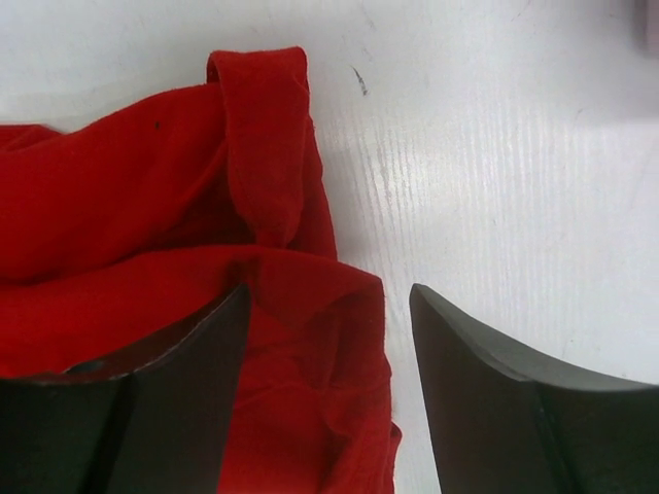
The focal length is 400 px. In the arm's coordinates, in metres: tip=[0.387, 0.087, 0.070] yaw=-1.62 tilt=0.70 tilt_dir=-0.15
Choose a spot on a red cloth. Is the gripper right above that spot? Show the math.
Red cloth: pixel (186, 196)
Spot straight below the gripper: (326, 295)
Error right in the image ≈ -0.055 m
Error up in the image ≈ 0.038 m
Image right, in the arm's axes = (cos(yaw), sin(yaw)) = (cos(-1.62), sin(-1.62)) = (-0.049, -0.999)
Image up, in the arm's axes = (-sin(yaw), cos(yaw)) = (0.999, -0.049)
Move = error right × image right + error up × image up = -0.055 × (-0.049, -0.999) + 0.038 × (0.999, -0.049) = (0.041, 0.053) m
Target = tip + move = (0.387, 0.087) + (0.041, 0.053) = (0.428, 0.140) m
Length of the move = √(0.041² + 0.053²) = 0.067 m
Lined up (within 0.02 m)? 0.067 ≥ 0.02, so no
